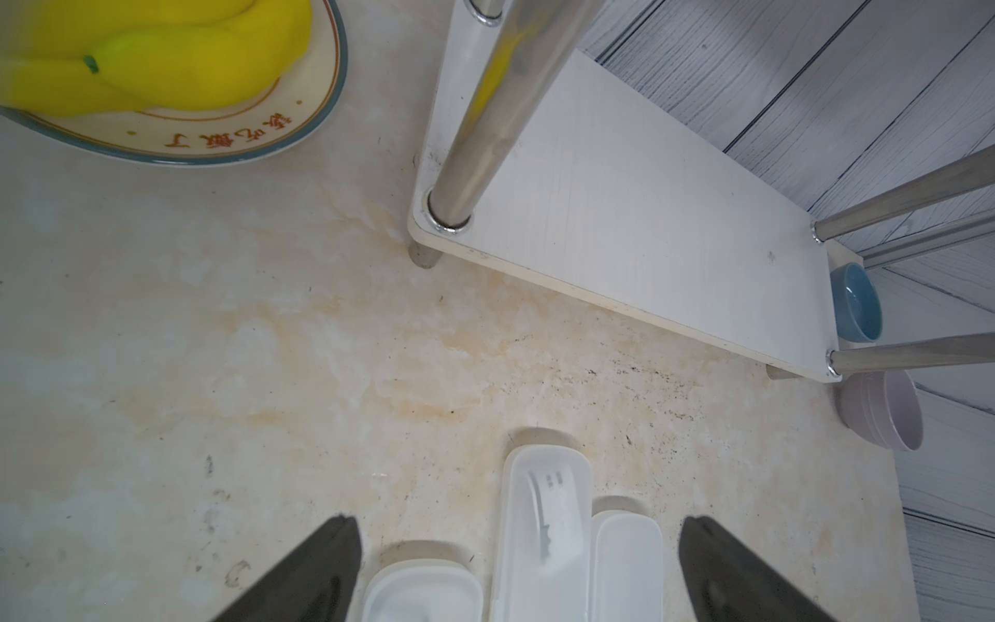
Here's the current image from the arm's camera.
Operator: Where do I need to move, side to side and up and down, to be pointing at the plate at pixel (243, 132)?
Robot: 16.2 centimetres left; 9.3 centimetres up
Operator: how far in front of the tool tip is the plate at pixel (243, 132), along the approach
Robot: around 17.8 centimetres
